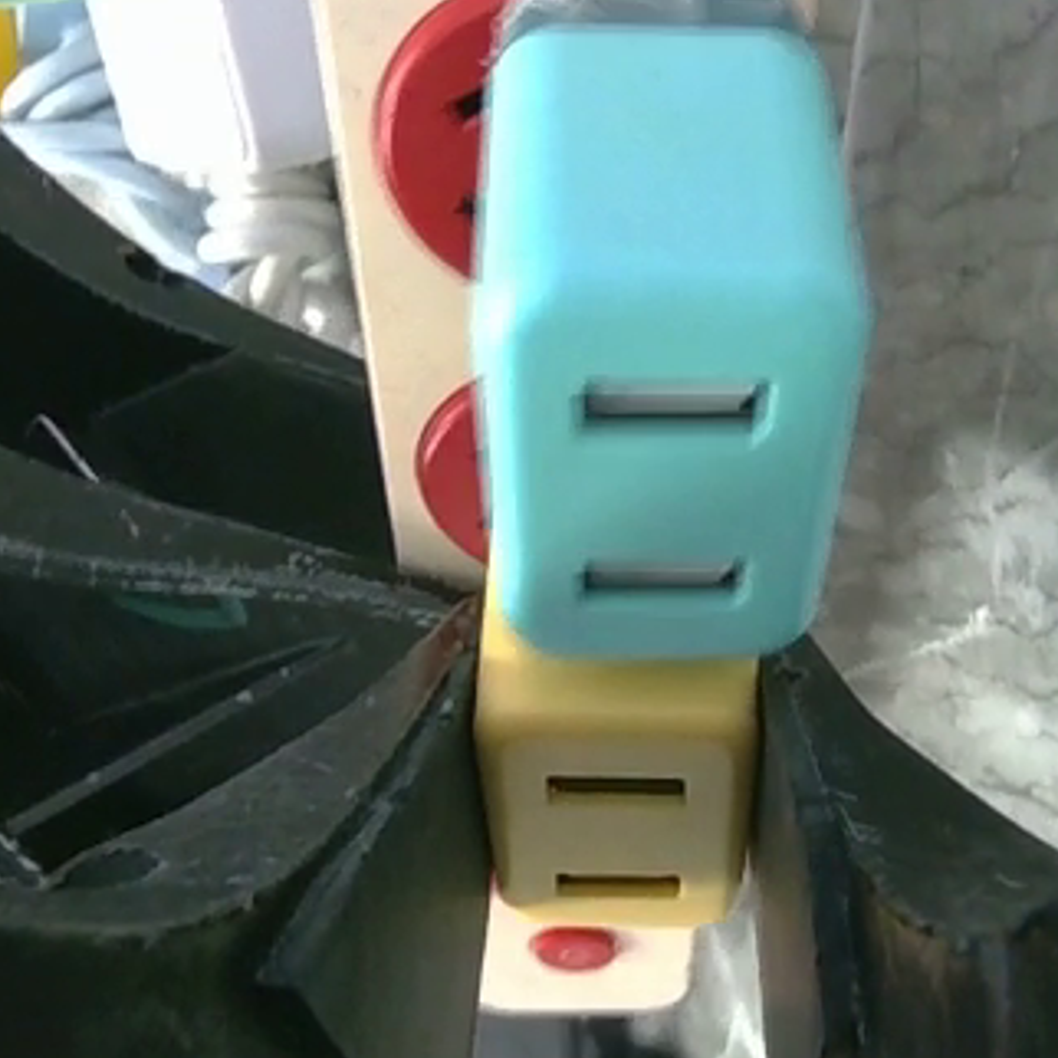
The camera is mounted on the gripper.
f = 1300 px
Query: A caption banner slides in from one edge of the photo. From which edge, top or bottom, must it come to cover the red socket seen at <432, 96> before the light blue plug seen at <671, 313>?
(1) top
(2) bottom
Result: 1
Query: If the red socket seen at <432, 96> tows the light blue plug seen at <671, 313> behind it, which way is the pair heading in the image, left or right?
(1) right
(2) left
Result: 2
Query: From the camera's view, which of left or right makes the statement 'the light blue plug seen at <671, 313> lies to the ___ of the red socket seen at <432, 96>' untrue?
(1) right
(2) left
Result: 2
